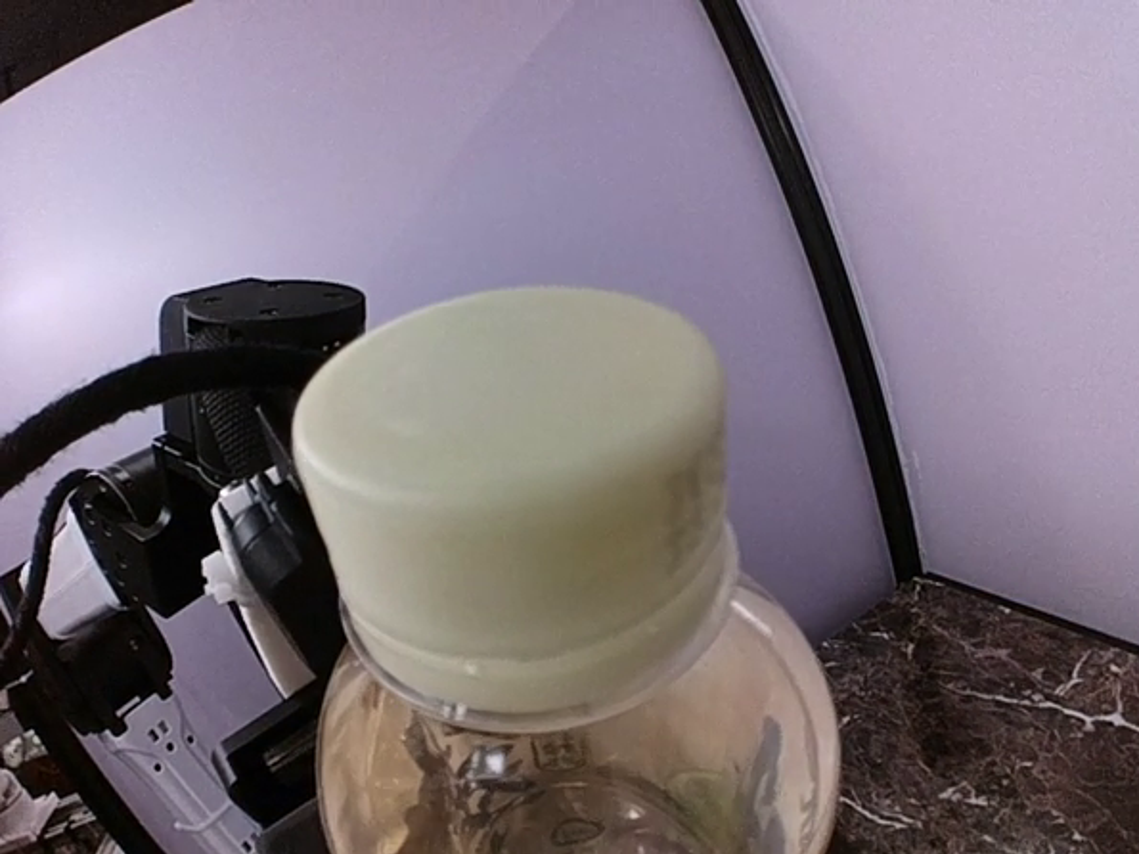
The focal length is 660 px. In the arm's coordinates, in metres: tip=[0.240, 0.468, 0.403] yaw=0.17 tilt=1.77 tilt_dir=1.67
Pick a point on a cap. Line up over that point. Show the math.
Cap: pixel (513, 479)
Spot straight below the gripper: (596, 794)
Error right in the picture ≈ 0.013 m (measured in the arm's xy plane; from this camera angle, the point appears left of the landing spot)
Error up in the picture ≈ -0.015 m (measured in the arm's xy plane; from this camera angle, the point appears above the landing spot)
Picture right, in the arm's axes = (cos(yaw), sin(yaw)) = (cos(0.17), sin(0.17)) = (0.986, 0.169)
Picture up, in the arm's axes = (-sin(yaw), cos(yaw)) = (-0.169, 0.986)
Move = error right × picture right + error up × picture up = 0.013 × (0.986, 0.169) + (-0.015) × (-0.169, 0.986) = (0.015, -0.013) m
New position = tip + move = (0.240, 0.468) + (0.015, -0.013) = (0.255, 0.455) m
Distance to move = √(0.015² + (-0.013)²) = 0.01985 m
Lined up already (within 0.02 m)? 0.01985 < 0.02, so yes
